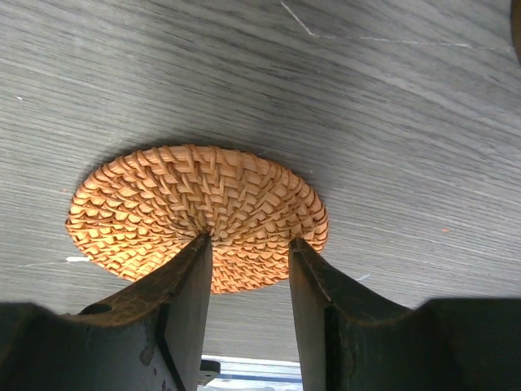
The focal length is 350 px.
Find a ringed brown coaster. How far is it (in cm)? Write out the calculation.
Position in the image: (172, 193)
Opposite edges: (73, 198), (326, 236)
Size in the image = √((326 - 73)² + (236 - 198)²) = 256 px
Physical size ≈ 9.9 cm
Depth = focal length × physical size / size in the image = 350 × 9.9 / 256 = 13.5 cm
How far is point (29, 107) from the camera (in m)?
0.101
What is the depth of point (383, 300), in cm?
7.8
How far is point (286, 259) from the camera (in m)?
0.158
